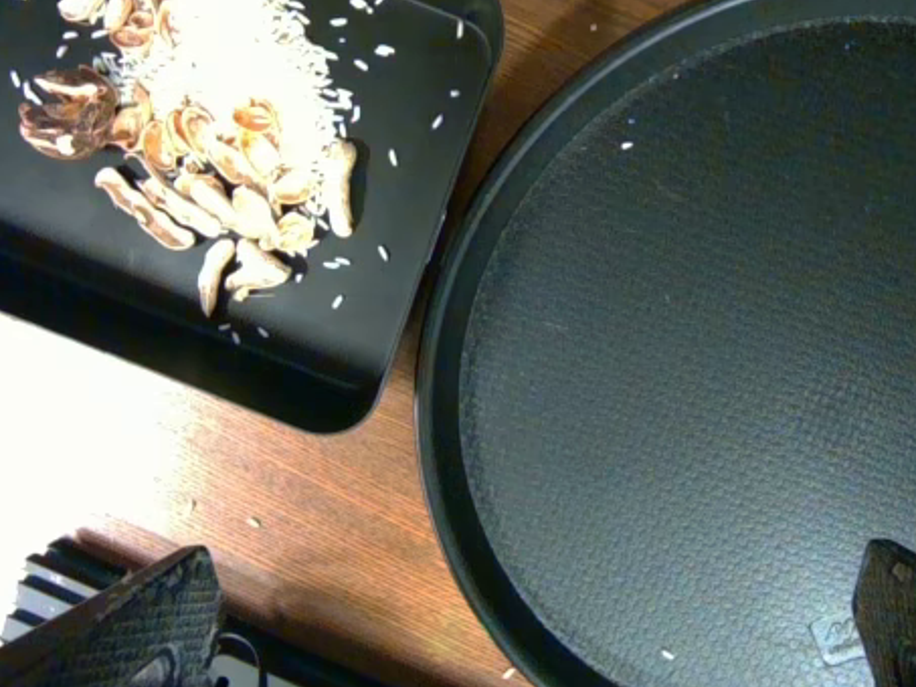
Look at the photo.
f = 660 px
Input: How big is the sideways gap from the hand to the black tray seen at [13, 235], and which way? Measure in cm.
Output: 24.5 to the left
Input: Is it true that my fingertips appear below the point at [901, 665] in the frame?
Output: no
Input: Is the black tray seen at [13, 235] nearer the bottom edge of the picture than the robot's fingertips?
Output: no
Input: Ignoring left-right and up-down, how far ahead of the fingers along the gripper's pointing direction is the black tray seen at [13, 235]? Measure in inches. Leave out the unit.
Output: 8.7
